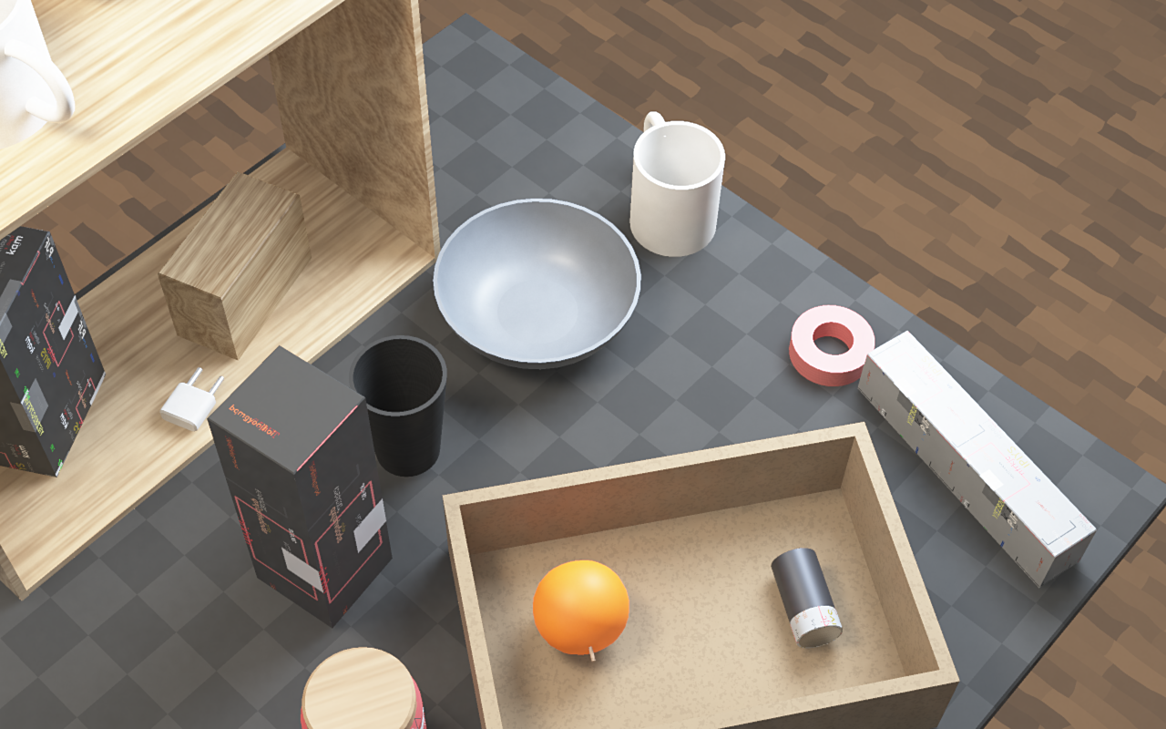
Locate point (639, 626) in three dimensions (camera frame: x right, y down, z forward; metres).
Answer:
(0.040, 0.182, 1.141)

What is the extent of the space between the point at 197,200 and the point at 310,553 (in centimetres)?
130.8

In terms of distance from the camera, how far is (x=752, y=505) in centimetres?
119.8

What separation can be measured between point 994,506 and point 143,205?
144.6cm

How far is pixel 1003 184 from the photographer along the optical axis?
230.1 centimetres

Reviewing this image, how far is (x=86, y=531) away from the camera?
1.174 m

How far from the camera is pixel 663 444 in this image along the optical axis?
1.231 metres

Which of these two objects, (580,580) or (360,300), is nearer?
(580,580)

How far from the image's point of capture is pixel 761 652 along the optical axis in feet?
3.711

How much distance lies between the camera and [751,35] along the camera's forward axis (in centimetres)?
246.4

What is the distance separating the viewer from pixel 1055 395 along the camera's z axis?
2098 mm

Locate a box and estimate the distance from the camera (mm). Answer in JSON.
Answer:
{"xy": [976, 459], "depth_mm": 1171}

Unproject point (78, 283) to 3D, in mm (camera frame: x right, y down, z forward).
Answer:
(-668, -107, 2177)

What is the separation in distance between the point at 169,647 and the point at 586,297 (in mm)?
416

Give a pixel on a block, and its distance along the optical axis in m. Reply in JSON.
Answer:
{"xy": [236, 265], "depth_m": 1.213}

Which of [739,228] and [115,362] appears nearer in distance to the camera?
[115,362]

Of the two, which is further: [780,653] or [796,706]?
[780,653]

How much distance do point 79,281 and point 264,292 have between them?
1015 millimetres

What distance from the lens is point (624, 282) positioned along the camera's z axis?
1284 millimetres
